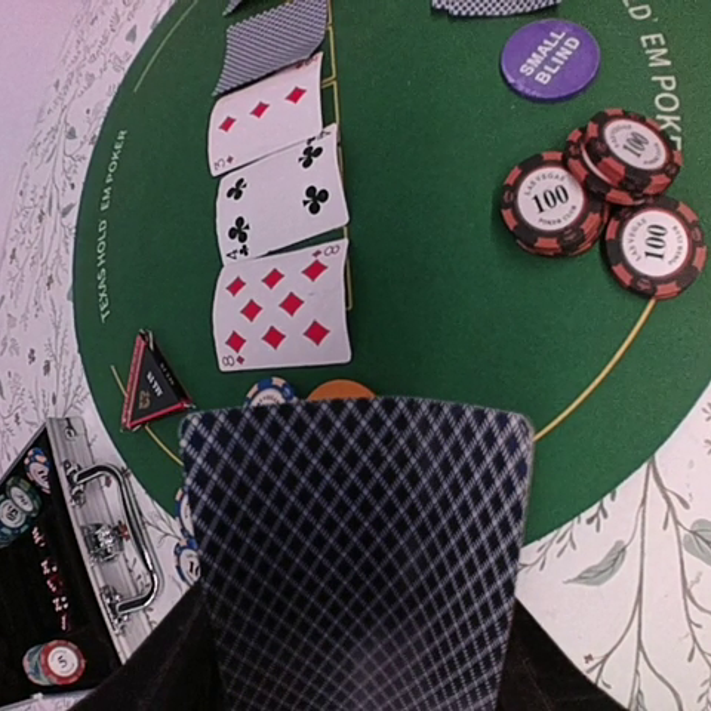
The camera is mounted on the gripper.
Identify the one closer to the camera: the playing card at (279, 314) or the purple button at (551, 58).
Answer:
Comparing the playing card at (279, 314) with the purple button at (551, 58), the nearer to the camera is the purple button.
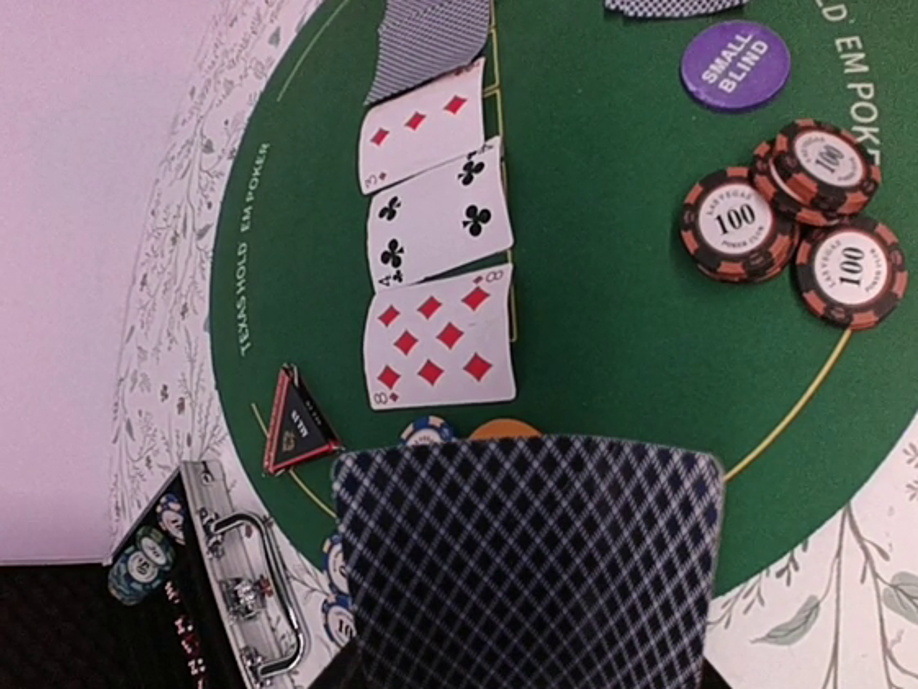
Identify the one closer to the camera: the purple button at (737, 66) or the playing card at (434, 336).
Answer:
Comparing the purple button at (737, 66) with the playing card at (434, 336), the nearer to the camera is the purple button.
